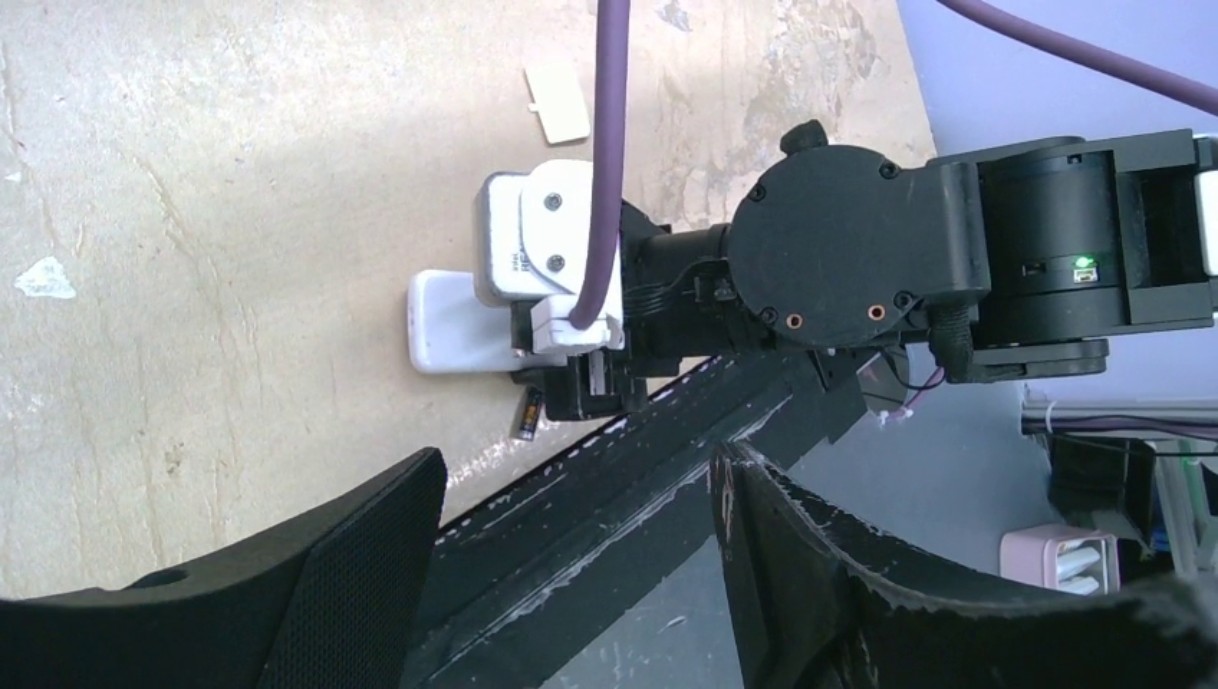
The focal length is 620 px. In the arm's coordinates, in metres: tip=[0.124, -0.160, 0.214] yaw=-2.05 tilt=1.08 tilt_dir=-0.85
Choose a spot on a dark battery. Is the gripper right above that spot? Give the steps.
Dark battery: pixel (530, 415)
Where the gripper would land: (369, 436)
Gap right in the picture ≈ 0.090 m
Gap up in the picture ≈ 0.013 m
Picture right, in the arm's axes = (cos(yaw), sin(yaw)) = (cos(-2.05), sin(-2.05)) = (-0.461, -0.887)
Picture up, in the arm's axes = (-sin(yaw), cos(yaw)) = (0.887, -0.461)
Move = gap right × picture right + gap up × picture up = 0.090 × (-0.461, -0.887) + 0.013 × (0.887, -0.461) = (-0.030, -0.086) m
New position = tip + move = (0.124, -0.160) + (-0.030, -0.086) = (0.094, -0.246) m
Distance to move = √((-0.030)² + (-0.086)²) = 0.091 m
Lined up (within 0.02 m)? 0.091 ≥ 0.02, so no
